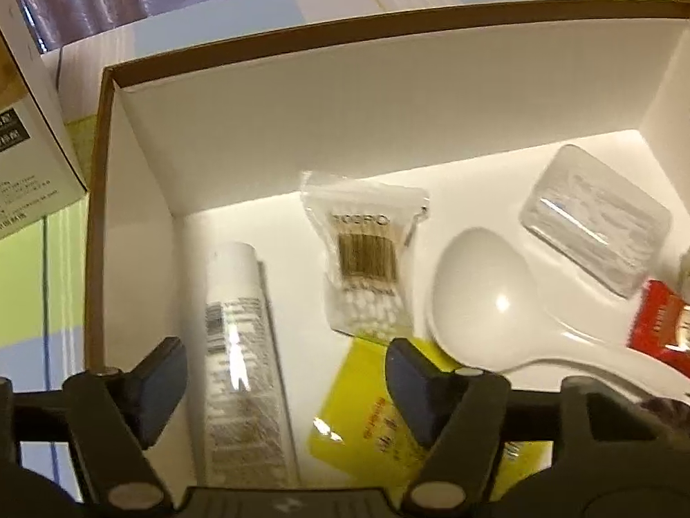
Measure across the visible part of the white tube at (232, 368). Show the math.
Actual span ≈ 3.6 cm
Opposite edges: (202, 373), (277, 361)
Span in pixels = √((277 - 202)² + (373 - 361)²) = 76 px
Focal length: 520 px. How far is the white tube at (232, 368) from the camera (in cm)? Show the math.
Depth = focal length × actual span / span in pixels = 520 × 3.6 / 76 = 24.6 cm
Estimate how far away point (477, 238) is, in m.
0.243
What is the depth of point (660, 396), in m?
0.191
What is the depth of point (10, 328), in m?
0.270
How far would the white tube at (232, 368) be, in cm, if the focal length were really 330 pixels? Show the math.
Depth = focal length × actual span / span in pixels = 330 × 3.6 / 76 = 15.6 cm
